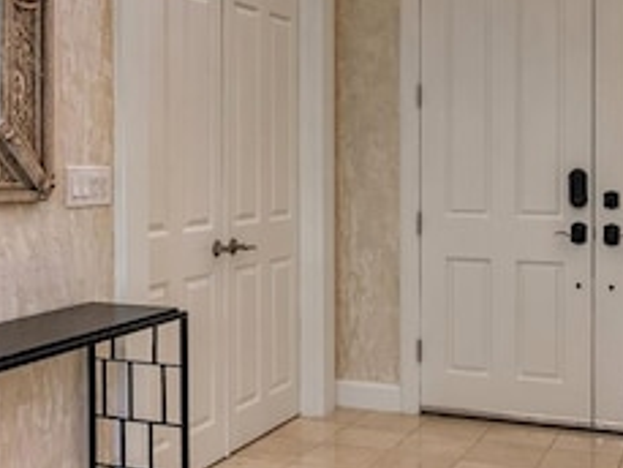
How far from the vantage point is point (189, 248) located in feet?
12.3

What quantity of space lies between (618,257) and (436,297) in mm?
863

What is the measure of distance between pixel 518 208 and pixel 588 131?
18.4 inches

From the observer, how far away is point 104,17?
306 cm

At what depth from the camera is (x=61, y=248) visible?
2936mm

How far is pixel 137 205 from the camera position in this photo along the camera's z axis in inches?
127

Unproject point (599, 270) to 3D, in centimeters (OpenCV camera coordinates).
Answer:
(127, 16, 433)

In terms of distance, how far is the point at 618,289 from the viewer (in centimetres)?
430

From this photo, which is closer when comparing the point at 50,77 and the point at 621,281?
the point at 50,77

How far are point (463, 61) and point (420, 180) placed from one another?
1.94 feet

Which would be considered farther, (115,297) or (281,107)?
(281,107)

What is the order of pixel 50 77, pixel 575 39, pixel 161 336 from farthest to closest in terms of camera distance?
pixel 575 39 → pixel 161 336 → pixel 50 77

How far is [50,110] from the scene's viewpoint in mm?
2814

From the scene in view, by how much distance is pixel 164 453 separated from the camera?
3566 mm

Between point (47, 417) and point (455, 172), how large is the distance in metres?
2.29

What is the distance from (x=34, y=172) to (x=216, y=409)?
155 cm

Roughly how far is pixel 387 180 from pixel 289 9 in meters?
0.92

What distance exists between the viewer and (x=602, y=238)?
14.1ft

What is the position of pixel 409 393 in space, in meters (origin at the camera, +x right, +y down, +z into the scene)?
(0.47, 0.74, 4.72)

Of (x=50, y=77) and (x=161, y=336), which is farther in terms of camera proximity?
(x=161, y=336)

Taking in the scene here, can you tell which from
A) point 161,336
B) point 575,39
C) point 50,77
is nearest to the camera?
point 50,77

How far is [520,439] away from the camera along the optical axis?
4.32 meters

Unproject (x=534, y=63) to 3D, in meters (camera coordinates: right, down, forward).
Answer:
(1.00, -0.76, 4.35)
